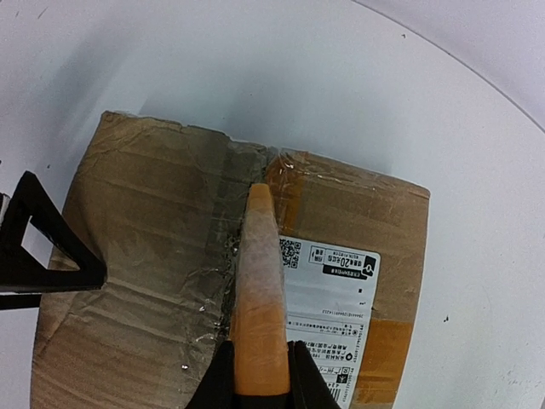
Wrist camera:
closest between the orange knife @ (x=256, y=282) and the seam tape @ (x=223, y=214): the orange knife
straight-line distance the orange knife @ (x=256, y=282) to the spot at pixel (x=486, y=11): 446 millimetres
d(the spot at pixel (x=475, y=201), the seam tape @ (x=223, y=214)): 303 millimetres
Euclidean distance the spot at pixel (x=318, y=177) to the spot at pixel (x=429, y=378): 255 millimetres
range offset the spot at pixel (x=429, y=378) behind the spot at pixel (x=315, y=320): 71 millimetres
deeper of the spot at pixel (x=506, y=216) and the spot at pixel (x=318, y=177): the spot at pixel (x=506, y=216)
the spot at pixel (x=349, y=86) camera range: 299 millimetres
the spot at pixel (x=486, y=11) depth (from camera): 256 millimetres
